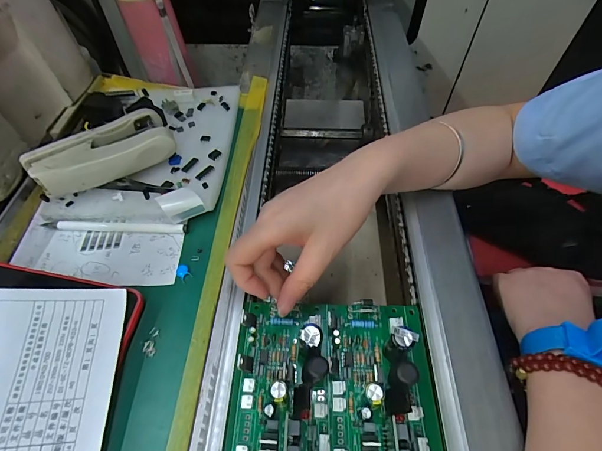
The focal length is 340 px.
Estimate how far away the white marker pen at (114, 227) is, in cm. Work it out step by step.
Edge pixels: (40, 224), (186, 229)
Physical size parallel to the image plane ≈ 12.7 cm
Size in pixels = √((186 − 40)² + (229 − 224)²) = 146 px
Distance from the camera = focal length × physical size / size in pixels = 340 × 12.7 / 146 = 29.6 cm
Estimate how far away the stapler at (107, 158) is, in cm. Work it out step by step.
Edge pixels: (34, 181), (168, 128)
Physical size parallel to the image plane ≈ 13.0 cm
Size in pixels = √((168 − 34)² + (181 − 128)²) = 144 px
Distance from the camera = focal length × physical size / size in pixels = 340 × 13.0 / 144 = 30.7 cm
